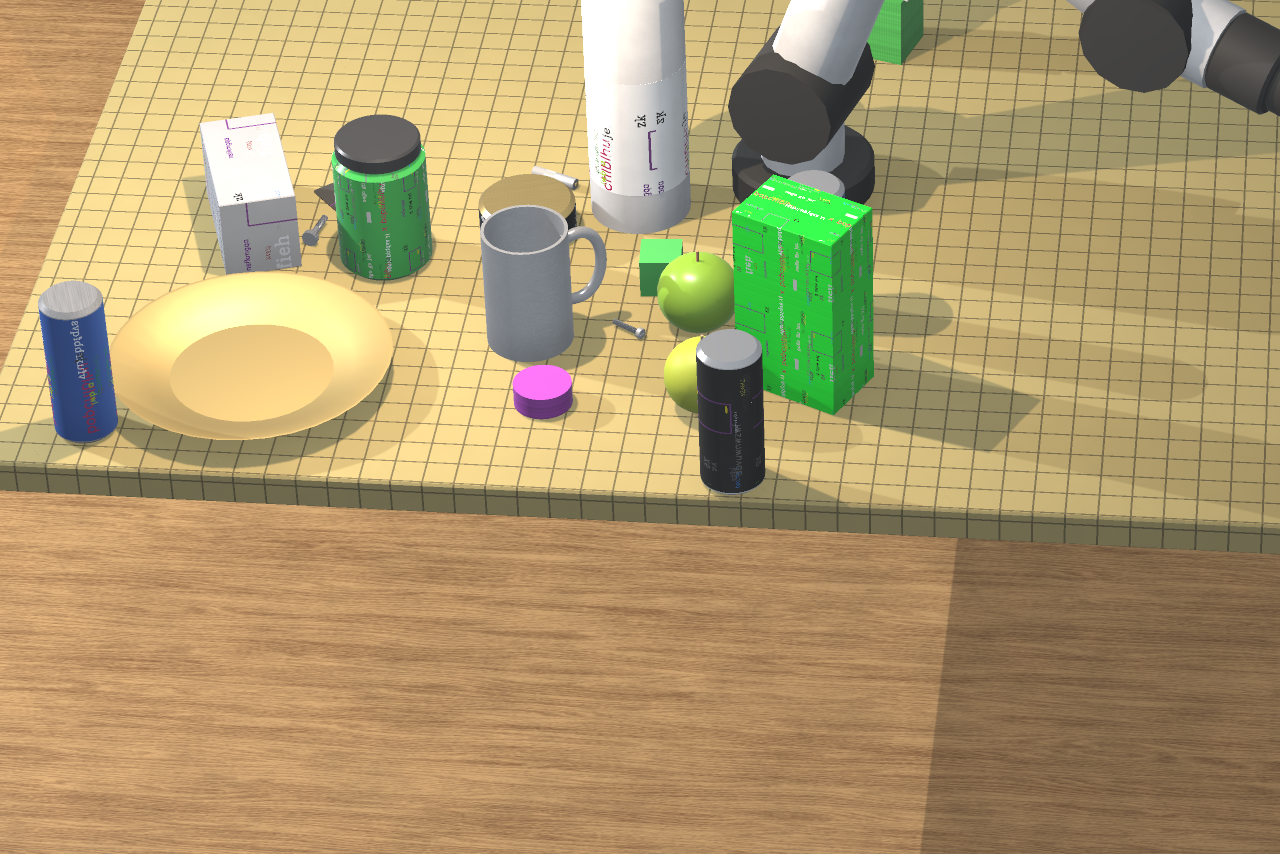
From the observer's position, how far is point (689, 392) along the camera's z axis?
3972mm

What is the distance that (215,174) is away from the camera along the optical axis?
4184 mm

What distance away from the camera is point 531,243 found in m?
4.09

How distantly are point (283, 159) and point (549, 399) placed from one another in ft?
1.23

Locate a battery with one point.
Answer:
[558, 176]

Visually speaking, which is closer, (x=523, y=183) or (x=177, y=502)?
(x=523, y=183)

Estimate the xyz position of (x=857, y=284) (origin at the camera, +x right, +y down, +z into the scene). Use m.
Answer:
(0.179, -0.117, 3.957)

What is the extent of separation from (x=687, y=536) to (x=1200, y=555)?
1.685ft

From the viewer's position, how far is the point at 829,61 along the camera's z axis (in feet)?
13.58

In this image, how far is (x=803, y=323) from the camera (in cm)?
396.0

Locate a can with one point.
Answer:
[730, 411]

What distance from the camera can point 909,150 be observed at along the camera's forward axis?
431.0cm

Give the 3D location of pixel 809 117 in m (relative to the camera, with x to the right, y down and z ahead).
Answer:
(0.146, -0.267, 4.155)

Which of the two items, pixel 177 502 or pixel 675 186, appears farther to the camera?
pixel 177 502

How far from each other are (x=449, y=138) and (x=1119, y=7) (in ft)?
2.21

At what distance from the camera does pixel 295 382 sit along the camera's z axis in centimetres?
405.6

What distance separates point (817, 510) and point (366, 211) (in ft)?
1.66

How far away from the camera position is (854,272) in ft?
12.94

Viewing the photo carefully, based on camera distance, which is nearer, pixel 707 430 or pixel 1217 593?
pixel 707 430
